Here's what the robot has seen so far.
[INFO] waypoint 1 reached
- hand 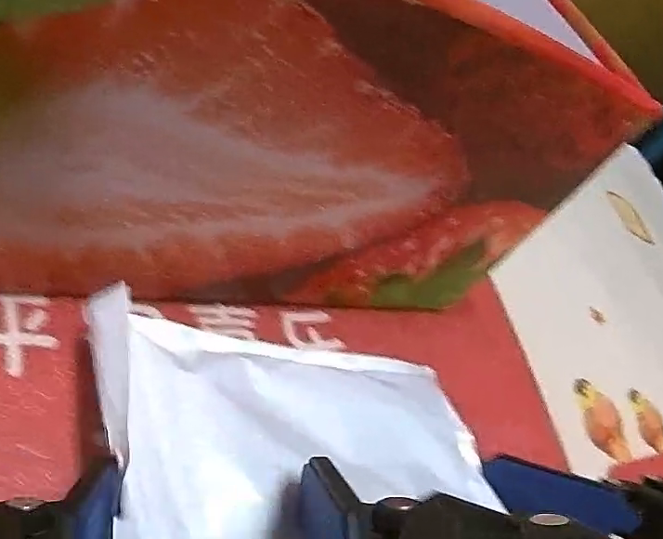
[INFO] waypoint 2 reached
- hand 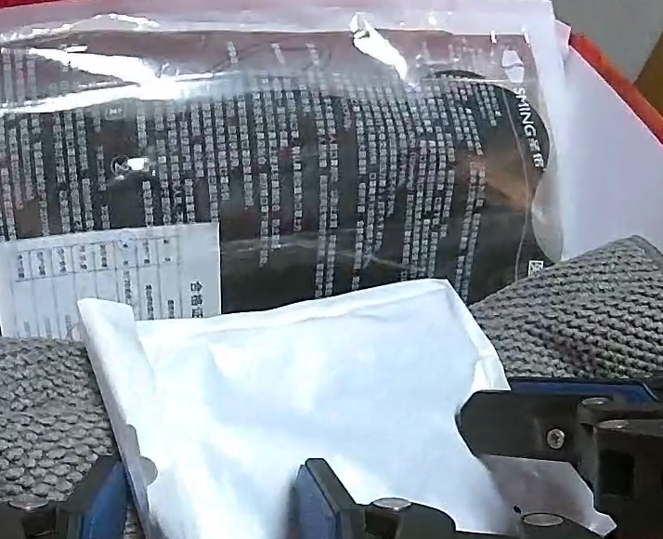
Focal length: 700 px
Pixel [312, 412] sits 17.0 centimeters from the camera.
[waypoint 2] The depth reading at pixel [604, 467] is 15.1 centimeters.
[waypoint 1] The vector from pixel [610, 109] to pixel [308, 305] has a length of 12.4 centimeters.
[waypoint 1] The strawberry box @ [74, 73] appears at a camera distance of 12.7 centimeters.
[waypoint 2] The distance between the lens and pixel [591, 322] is 21.3 centimeters.
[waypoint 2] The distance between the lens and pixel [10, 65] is 18.3 centimeters.
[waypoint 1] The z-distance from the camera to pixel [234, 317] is 22.5 centimeters.
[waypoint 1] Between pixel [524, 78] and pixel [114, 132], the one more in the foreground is pixel [114, 132].
